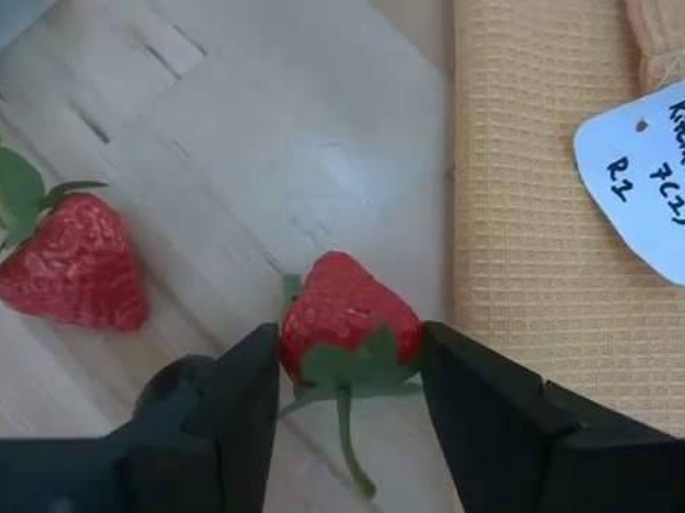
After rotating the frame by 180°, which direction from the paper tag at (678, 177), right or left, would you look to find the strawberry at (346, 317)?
Right.

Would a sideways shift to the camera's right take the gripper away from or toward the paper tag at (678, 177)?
Toward.

